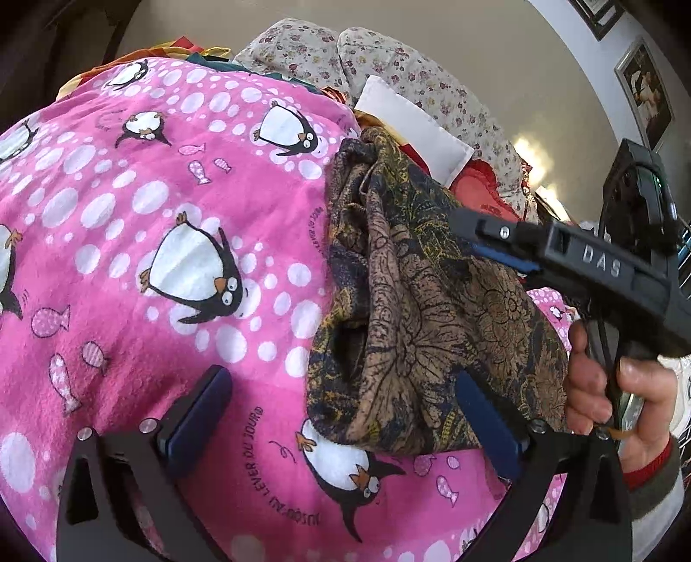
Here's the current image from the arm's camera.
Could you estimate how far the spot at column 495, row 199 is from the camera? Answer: approx. 81.0 cm
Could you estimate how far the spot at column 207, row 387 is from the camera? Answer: approx. 8.0 cm
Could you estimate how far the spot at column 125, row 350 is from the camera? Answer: approx. 7.4 cm
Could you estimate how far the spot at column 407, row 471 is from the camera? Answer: approx. 10.6 cm
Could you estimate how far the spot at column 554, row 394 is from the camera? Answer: approx. 28.7 cm
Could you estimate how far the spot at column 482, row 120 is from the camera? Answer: approx. 71.3 cm
